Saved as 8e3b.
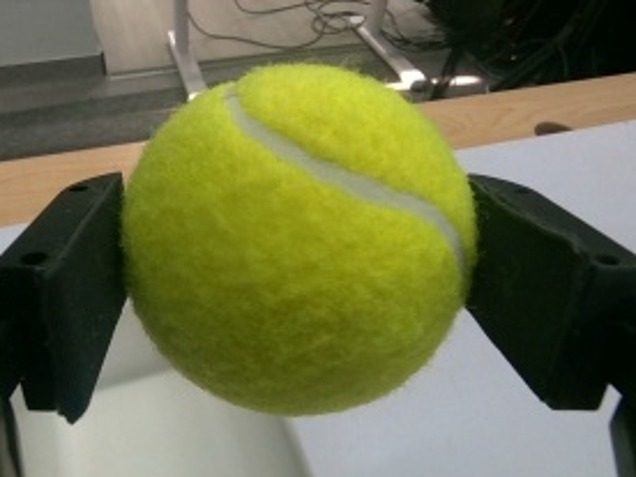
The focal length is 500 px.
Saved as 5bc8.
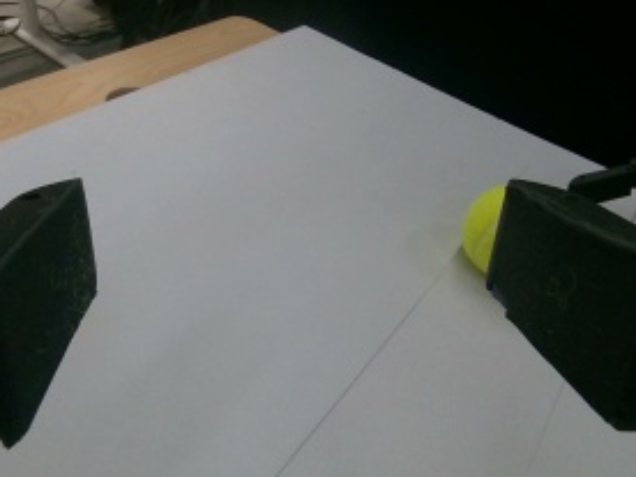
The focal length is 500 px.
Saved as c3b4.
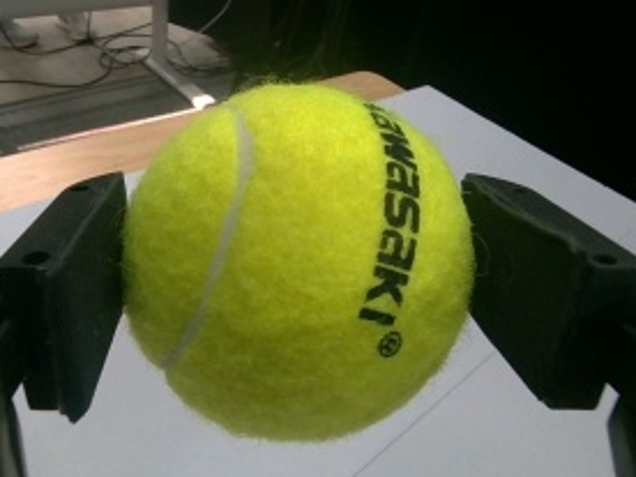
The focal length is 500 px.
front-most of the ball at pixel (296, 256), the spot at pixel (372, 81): ball at pixel (296, 256)
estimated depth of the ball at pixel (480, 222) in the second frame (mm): 331
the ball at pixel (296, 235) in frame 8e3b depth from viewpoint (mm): 64
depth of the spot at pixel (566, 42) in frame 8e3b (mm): 1544
